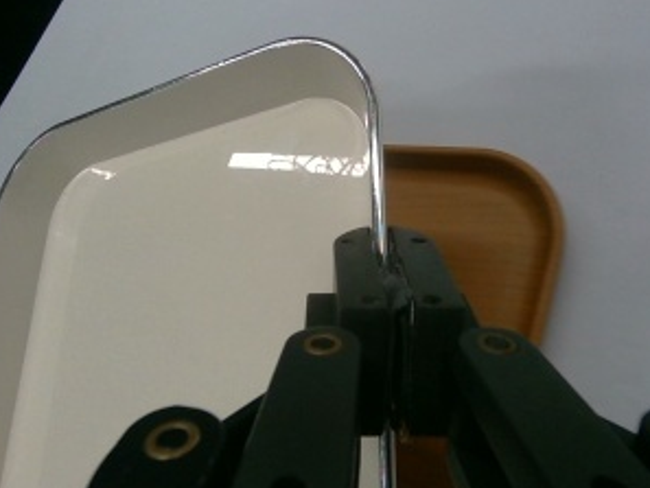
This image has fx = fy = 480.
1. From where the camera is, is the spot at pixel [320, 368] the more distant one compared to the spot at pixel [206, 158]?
no
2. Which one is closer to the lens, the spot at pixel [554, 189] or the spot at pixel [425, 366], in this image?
the spot at pixel [425, 366]
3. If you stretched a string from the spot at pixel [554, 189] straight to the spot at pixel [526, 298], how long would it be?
approximately 0.040 metres
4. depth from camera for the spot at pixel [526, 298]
approximately 0.147 metres
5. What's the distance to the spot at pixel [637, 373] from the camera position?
approximately 0.125 metres
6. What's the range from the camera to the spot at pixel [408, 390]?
approximately 0.076 metres
